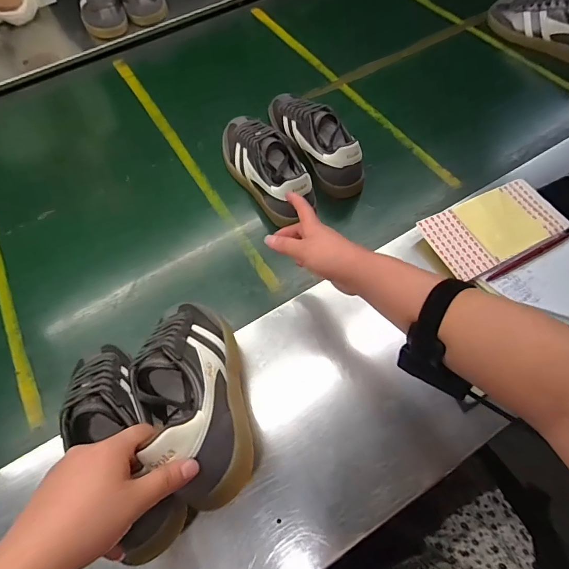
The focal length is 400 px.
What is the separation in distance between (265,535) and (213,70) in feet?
3.114

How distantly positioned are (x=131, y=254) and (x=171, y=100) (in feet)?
1.621

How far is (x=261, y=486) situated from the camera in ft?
1.441

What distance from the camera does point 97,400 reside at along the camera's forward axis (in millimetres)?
376

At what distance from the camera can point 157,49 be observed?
933 millimetres

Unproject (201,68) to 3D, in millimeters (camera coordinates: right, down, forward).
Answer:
(-198, -519, 951)

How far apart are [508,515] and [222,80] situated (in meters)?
0.997

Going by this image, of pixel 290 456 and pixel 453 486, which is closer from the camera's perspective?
pixel 290 456

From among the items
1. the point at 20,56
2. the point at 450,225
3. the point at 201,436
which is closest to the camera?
the point at 201,436

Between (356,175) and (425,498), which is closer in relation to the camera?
(425,498)

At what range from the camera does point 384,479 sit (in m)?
0.426

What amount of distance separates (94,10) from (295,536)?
1.059 m

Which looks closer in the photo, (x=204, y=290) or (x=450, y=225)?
(x=450, y=225)

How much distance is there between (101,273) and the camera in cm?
66.0

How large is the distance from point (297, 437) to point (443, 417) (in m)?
0.174

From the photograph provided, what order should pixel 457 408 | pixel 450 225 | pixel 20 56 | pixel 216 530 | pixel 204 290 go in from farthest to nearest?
pixel 20 56 > pixel 204 290 > pixel 450 225 > pixel 457 408 > pixel 216 530

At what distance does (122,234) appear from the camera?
689 millimetres

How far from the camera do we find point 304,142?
656 mm

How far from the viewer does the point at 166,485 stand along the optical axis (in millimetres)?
291

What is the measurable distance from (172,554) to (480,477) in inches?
14.77

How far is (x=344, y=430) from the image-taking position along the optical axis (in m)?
0.453

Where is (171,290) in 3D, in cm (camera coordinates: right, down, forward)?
(-17.1, 0.9, 61.1)

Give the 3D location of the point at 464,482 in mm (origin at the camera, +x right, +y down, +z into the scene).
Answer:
(221, 243, 504)
